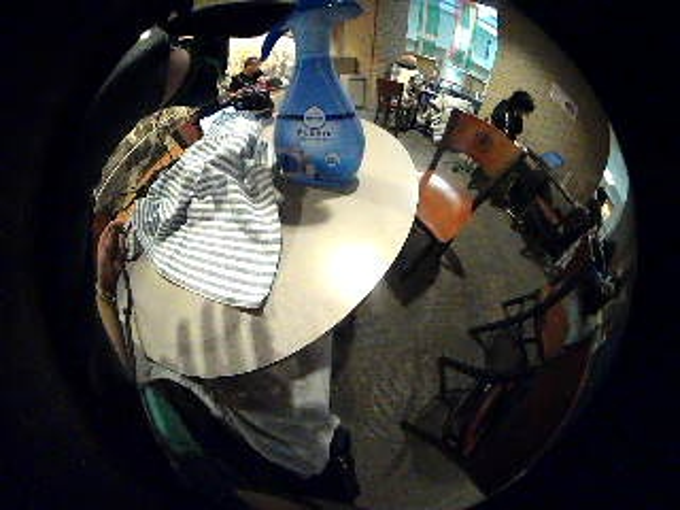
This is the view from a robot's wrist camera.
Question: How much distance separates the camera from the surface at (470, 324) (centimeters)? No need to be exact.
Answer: 81

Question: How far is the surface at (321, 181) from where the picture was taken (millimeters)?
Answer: 210

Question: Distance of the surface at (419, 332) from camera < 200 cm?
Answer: yes

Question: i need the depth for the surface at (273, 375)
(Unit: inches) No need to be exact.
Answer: 7

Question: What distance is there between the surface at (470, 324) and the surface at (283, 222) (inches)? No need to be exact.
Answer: 48

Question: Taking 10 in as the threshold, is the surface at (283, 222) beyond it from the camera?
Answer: no

